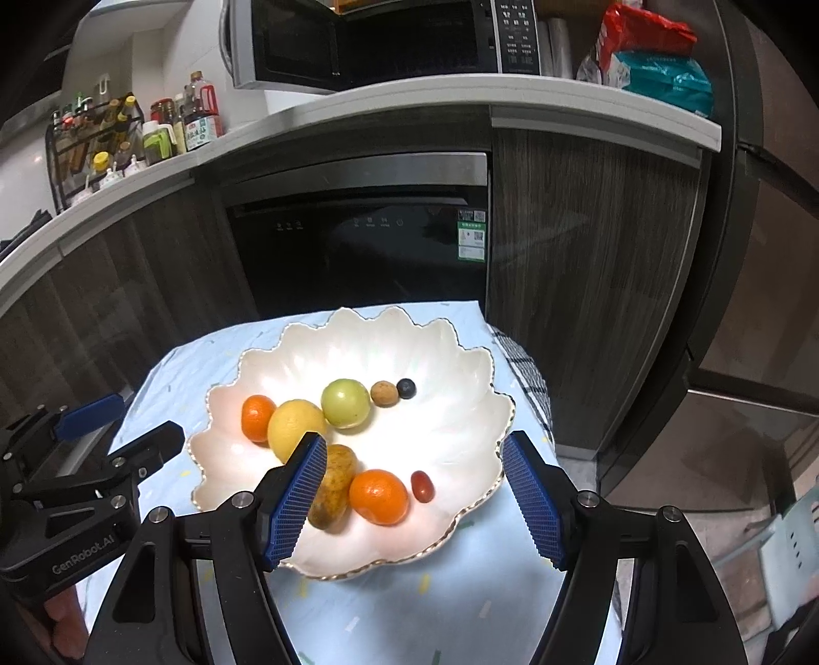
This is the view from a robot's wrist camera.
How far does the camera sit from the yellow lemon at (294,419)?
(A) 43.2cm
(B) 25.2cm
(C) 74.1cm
B

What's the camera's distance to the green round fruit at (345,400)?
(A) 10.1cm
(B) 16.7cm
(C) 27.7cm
C

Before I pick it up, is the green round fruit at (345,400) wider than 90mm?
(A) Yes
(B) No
B

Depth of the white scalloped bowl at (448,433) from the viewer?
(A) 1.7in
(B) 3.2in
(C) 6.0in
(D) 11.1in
D

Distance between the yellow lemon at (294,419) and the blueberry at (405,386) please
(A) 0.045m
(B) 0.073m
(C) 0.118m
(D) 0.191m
C

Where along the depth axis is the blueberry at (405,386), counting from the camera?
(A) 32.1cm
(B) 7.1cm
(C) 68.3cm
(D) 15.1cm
A

